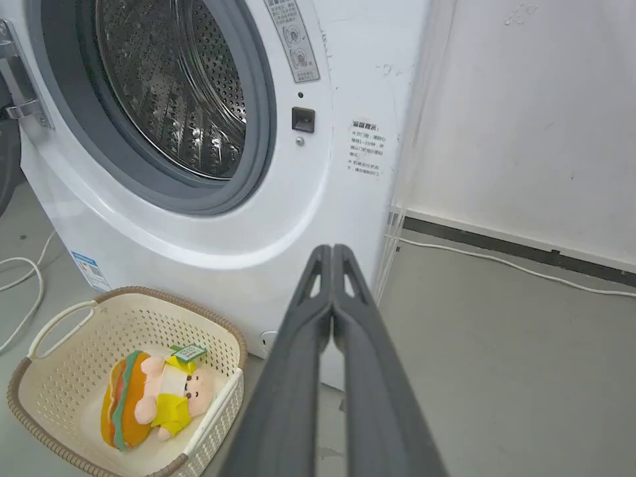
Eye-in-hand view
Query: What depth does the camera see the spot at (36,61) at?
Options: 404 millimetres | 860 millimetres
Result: 404 millimetres
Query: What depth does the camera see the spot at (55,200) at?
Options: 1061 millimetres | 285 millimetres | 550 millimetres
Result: 550 millimetres
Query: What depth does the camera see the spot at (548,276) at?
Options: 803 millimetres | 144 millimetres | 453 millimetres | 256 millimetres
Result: 803 millimetres
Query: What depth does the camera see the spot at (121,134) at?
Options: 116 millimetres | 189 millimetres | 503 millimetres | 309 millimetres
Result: 503 millimetres
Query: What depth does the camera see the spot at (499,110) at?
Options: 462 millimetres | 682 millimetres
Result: 682 millimetres
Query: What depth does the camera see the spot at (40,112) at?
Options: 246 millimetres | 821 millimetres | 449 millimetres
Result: 449 millimetres
